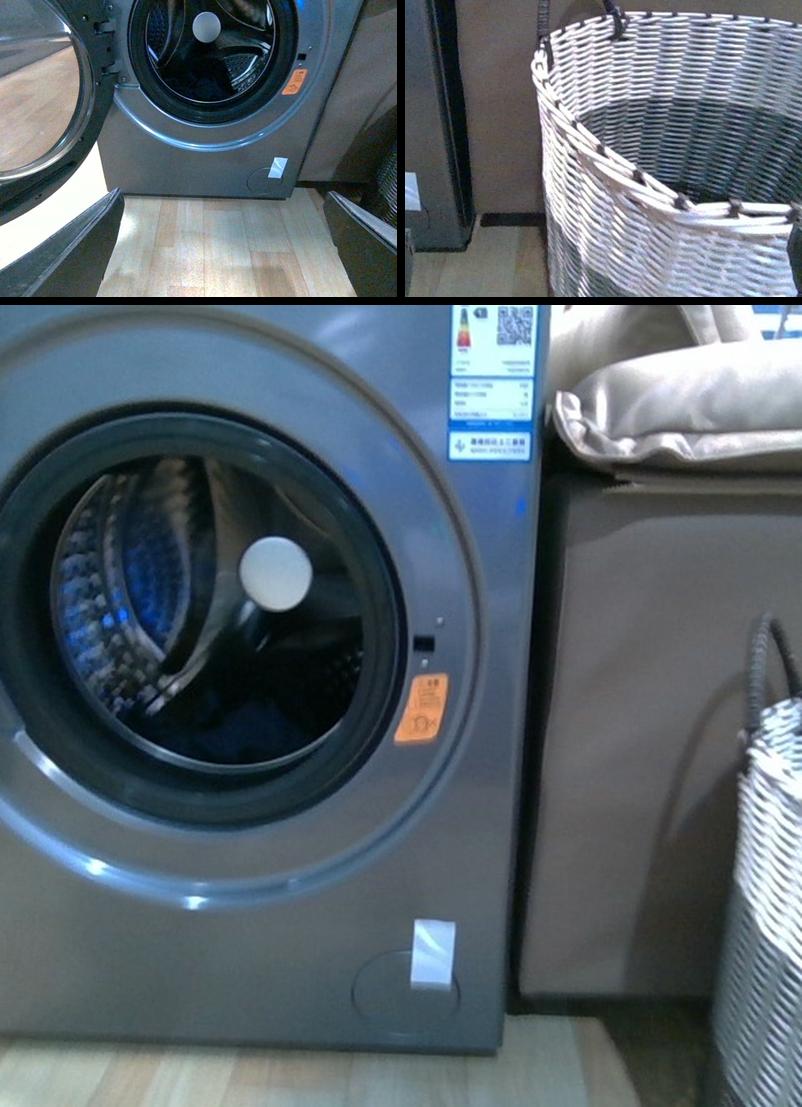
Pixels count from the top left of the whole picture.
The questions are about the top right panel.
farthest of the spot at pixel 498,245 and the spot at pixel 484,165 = spot at pixel 498,245
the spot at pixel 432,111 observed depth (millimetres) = 610
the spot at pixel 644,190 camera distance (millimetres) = 300
